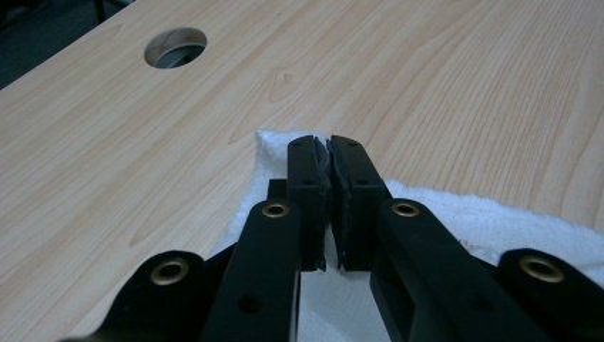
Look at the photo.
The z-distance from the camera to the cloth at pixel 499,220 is 150 millimeters.
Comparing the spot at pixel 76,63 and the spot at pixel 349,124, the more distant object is the spot at pixel 76,63.
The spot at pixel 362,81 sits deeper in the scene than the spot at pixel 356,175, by 122 millimeters.
